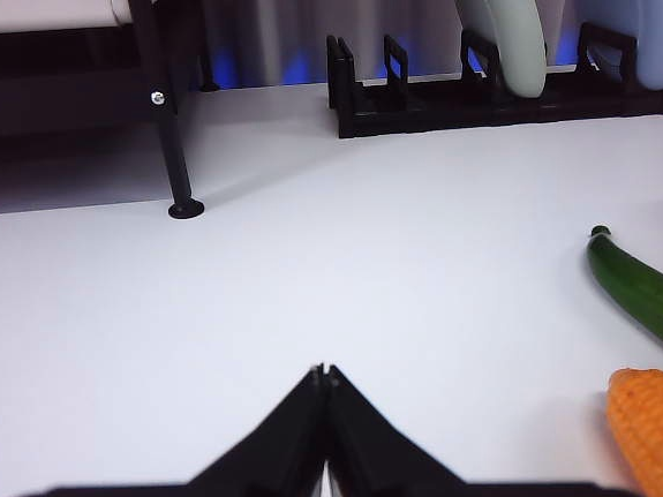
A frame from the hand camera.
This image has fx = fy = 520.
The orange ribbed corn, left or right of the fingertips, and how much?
4.9 in to the right.
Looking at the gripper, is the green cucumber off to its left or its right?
Right.
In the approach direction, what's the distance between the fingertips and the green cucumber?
5.7 in.
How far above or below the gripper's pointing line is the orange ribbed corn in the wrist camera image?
1.9 in down.
